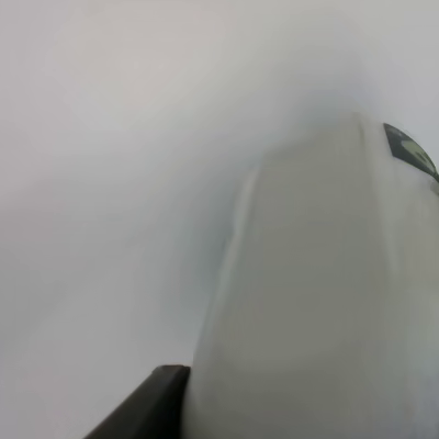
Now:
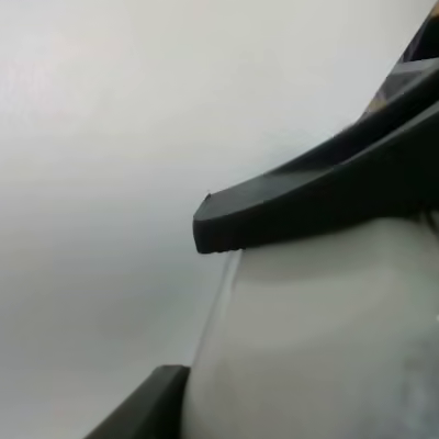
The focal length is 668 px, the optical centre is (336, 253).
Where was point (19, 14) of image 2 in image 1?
[202, 13]
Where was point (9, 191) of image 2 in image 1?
[158, 170]
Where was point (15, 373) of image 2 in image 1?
[125, 336]
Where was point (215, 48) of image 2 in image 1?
[354, 75]
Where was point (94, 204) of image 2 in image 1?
[224, 196]
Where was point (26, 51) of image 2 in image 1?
[201, 47]
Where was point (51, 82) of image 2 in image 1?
[214, 79]
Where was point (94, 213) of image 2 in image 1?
[222, 204]
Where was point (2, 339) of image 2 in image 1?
[122, 303]
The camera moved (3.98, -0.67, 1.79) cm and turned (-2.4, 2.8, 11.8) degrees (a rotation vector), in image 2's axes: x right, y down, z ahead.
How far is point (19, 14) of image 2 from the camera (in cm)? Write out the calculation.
In image 1: (202, 13)
Lens distortion: small
With the camera's turn undone = (202, 13) rotated by (2.4, -2.8, -11.8) degrees = (115, 15)
Shift in x = 115 - 19 = 96 px
Pixels from centre = 115 - 336 = -221 px
Depth = (focal length * move right - pixels from centre * move ahead) / shift = (668 * 3.98 - (-221) * 1.79) / 96 = (2658.64 - (-395.59)) / 96 = 3054.23 / 96 = 31.8 cm
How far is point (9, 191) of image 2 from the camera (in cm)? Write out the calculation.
In image 1: (158, 170)
Lens distortion: small
With the camera's turn undone = (158, 170) rotated by (2.4, -2.8, -11.8) degrees = (105, 183)
Shift in x = 105 - 9 = 96 px
Pixels from centre = 105 - 336 = -231 px
Depth = (focal length * move right - pixels from centre * move ahead) / shift = (668 * 3.98 - (-231) * 1.79) / 96 = (2658.64 - (-413.49)) / 96 = 3072.13 / 96 = 32.0 cm
